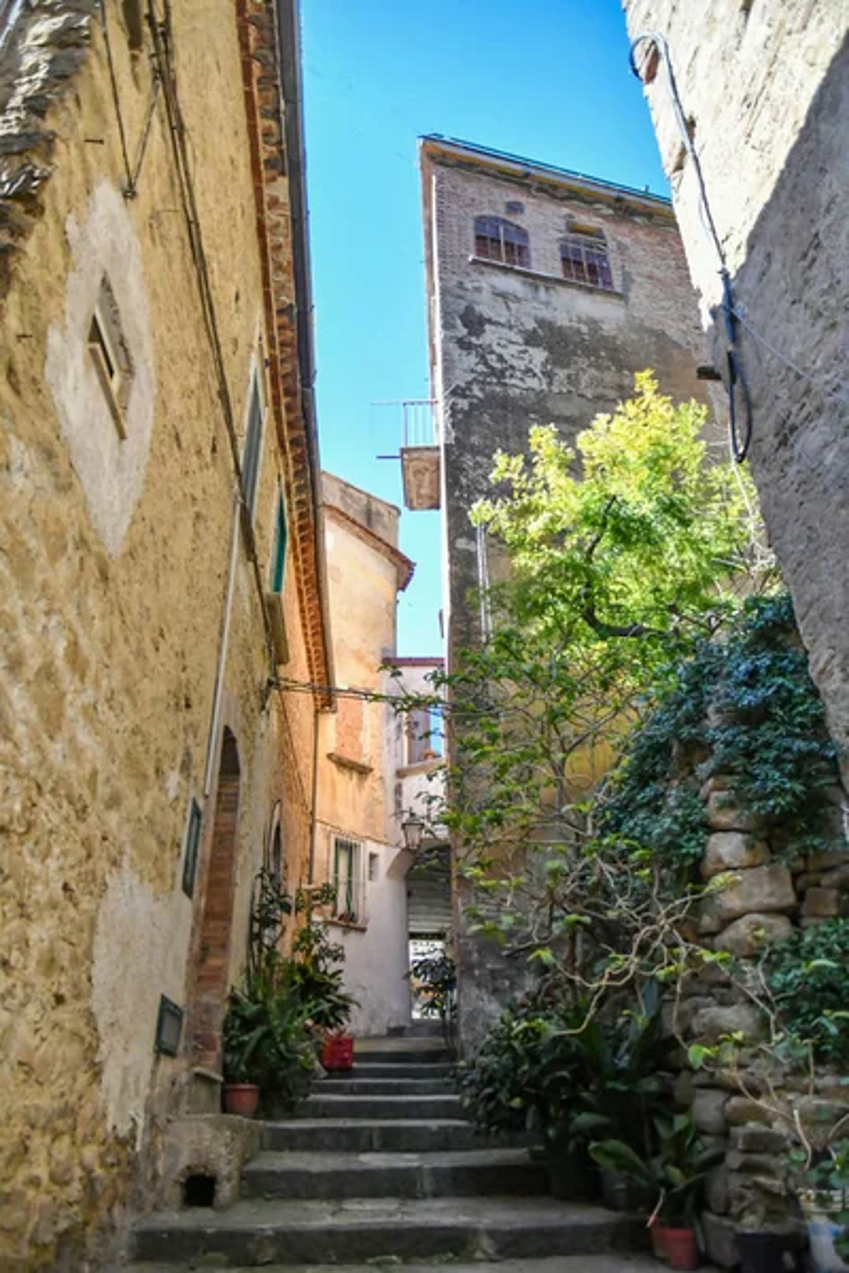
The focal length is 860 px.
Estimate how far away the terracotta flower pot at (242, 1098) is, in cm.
557.0
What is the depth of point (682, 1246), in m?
3.902
